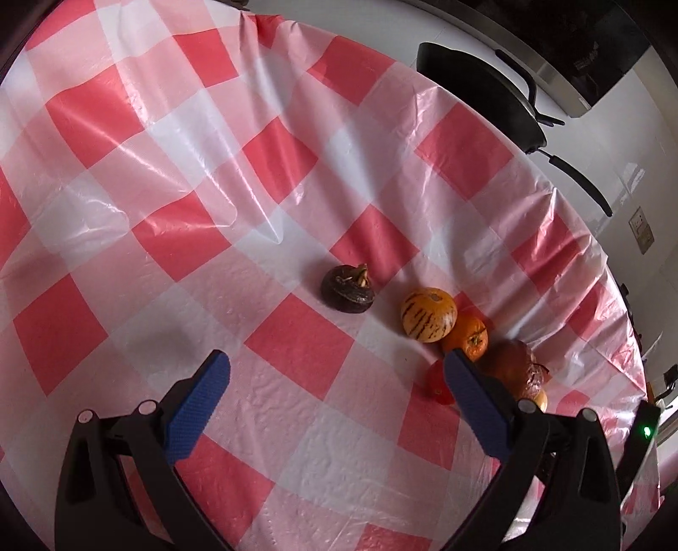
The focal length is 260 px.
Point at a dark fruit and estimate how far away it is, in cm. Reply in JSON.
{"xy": [348, 289], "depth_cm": 18.4}
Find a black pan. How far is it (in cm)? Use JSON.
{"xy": [479, 93], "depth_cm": 28.8}
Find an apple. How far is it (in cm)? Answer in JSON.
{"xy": [513, 367], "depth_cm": 18.1}
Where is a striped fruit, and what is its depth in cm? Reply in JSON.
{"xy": [429, 315], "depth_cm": 18.6}
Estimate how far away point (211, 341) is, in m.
0.13
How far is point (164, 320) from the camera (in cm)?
12.0
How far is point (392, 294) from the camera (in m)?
0.23
